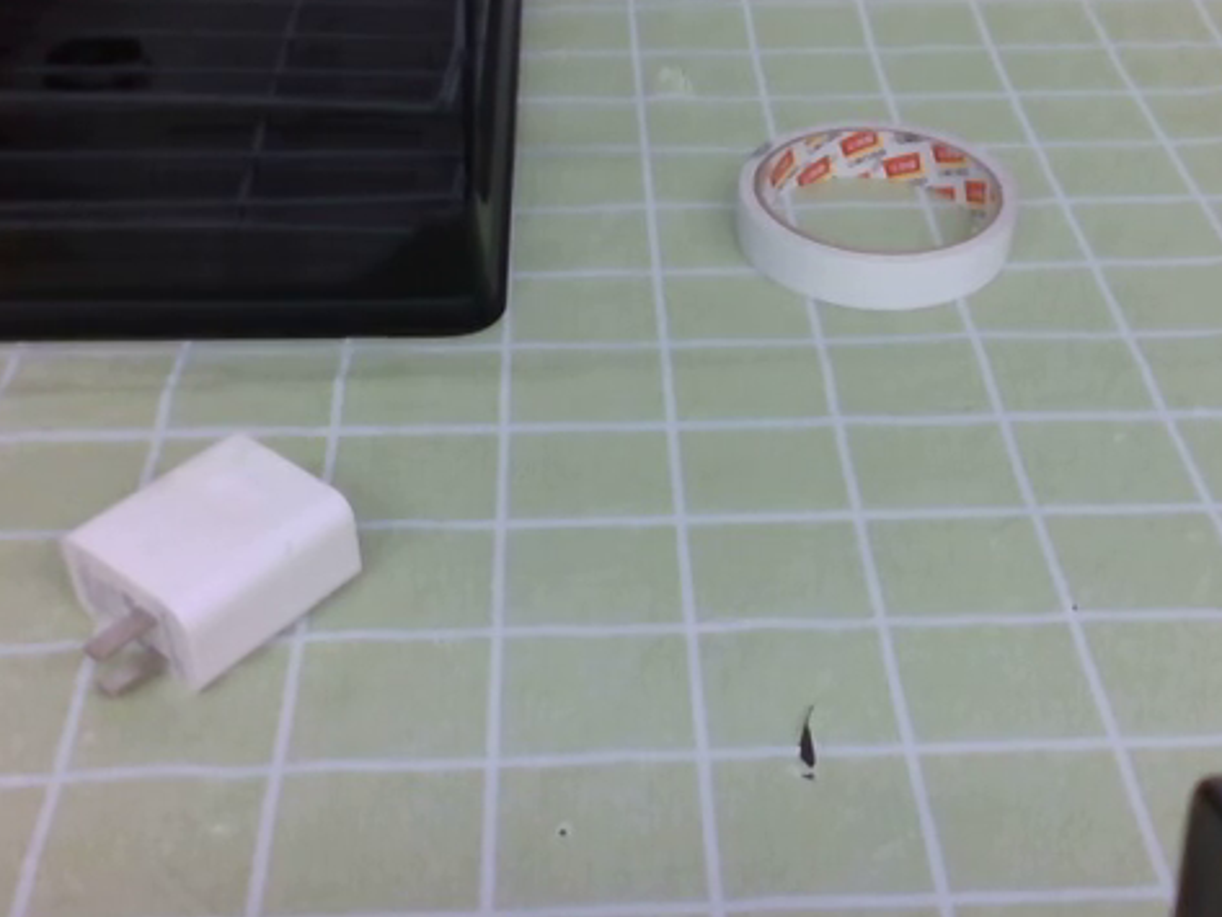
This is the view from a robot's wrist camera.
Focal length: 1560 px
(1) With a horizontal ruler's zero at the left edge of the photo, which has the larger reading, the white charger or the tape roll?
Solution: the tape roll
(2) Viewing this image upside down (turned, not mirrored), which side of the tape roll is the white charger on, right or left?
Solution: right
